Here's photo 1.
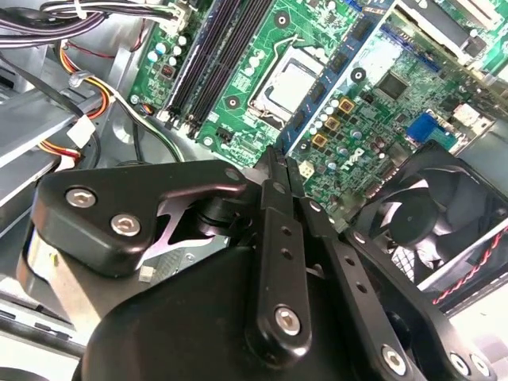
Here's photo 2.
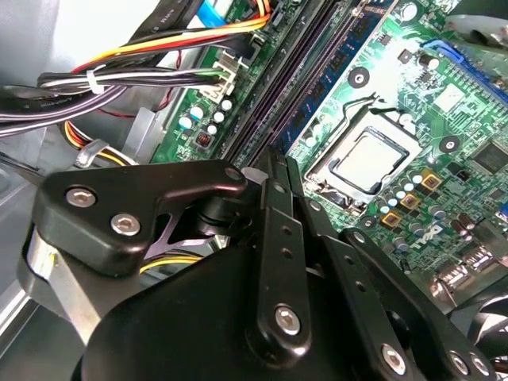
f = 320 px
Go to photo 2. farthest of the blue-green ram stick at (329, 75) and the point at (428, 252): The point at (428, 252).
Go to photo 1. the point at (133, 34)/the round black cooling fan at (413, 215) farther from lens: The point at (133, 34).
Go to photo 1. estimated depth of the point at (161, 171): 3.9 inches.
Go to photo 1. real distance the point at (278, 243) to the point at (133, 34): 9.7 inches.
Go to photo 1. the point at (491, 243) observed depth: 6.2 inches.
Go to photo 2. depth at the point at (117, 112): 8.3 inches.
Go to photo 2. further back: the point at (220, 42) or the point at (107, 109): The point at (107, 109).
